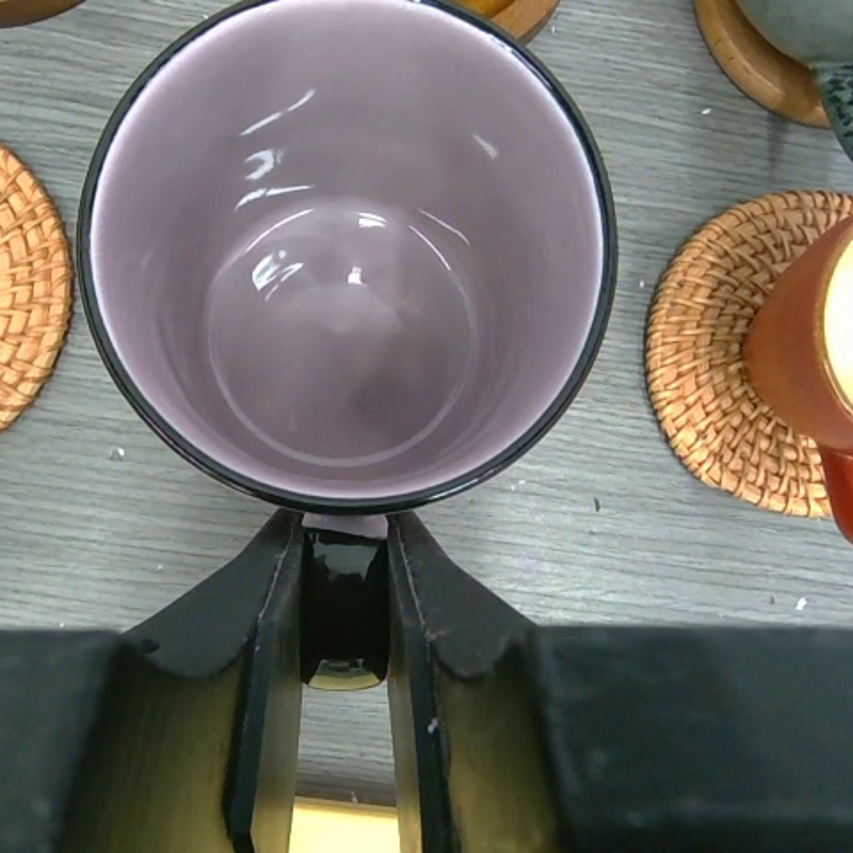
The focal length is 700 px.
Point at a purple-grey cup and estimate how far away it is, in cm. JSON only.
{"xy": [349, 217], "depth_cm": 15.5}
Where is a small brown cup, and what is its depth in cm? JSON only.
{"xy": [841, 336], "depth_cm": 15.1}
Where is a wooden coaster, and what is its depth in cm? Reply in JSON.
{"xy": [763, 71], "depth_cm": 20.5}
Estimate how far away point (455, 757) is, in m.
0.054
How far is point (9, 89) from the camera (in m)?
0.206
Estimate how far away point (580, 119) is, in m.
0.116
